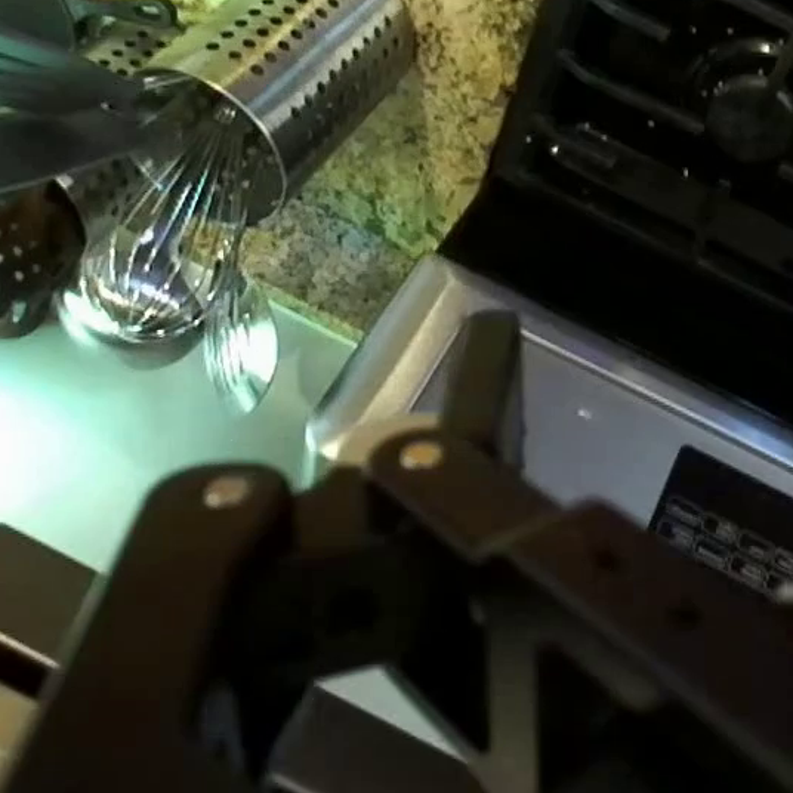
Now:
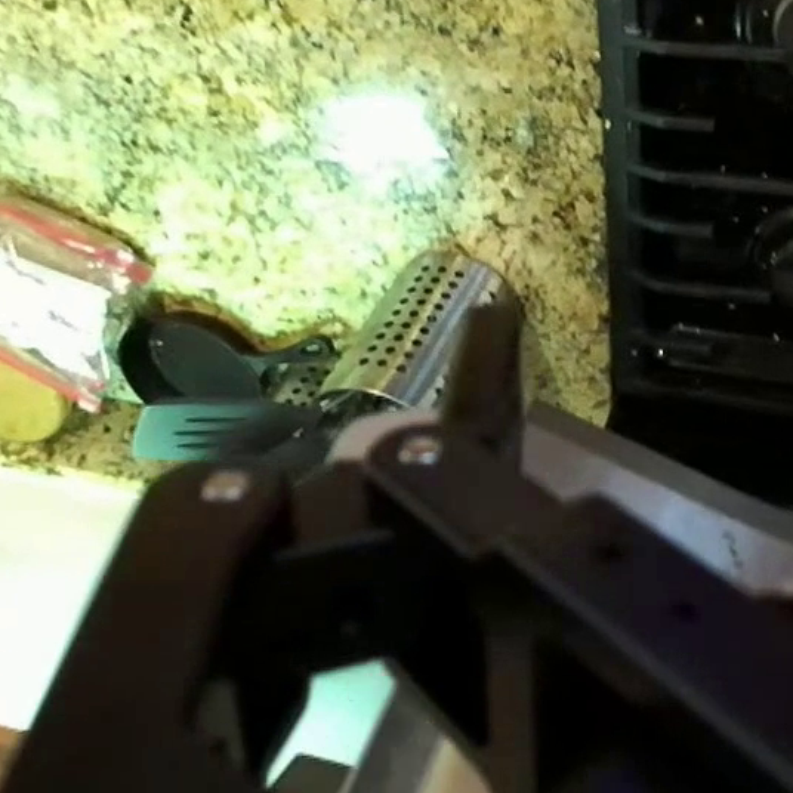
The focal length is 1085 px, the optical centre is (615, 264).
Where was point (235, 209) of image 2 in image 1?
out of view
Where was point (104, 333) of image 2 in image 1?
out of view
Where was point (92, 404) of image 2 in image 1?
out of view
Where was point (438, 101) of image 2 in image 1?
out of view
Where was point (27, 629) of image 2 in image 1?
out of view
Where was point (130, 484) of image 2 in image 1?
out of view
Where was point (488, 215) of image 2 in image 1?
out of view
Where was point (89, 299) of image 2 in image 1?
out of view
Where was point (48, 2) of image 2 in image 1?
out of view
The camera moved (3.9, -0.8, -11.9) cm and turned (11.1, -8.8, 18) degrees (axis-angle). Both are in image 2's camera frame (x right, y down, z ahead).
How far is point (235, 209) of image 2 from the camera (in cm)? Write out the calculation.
In image 1: out of view, so can't triangulate
Estimated depth ≈ 95.4 cm
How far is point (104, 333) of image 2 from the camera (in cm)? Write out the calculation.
In image 1: out of view, so can't triangulate
Estimated depth ≈ 100.2 cm
